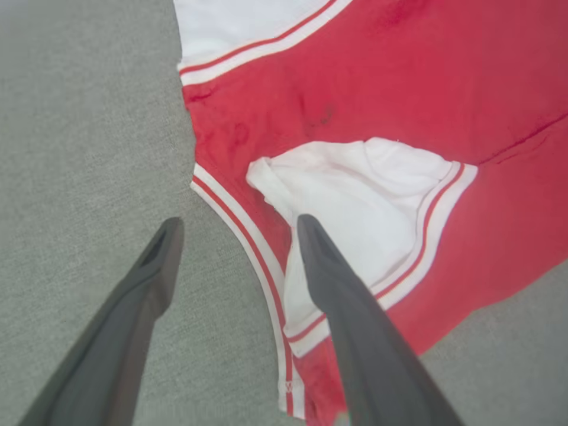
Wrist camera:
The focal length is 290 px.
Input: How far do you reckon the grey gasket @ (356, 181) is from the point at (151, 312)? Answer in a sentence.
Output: I can't see the grey gasket here.
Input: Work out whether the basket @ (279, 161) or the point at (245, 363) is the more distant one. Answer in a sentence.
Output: I don't see the basket anywhere in the frame.
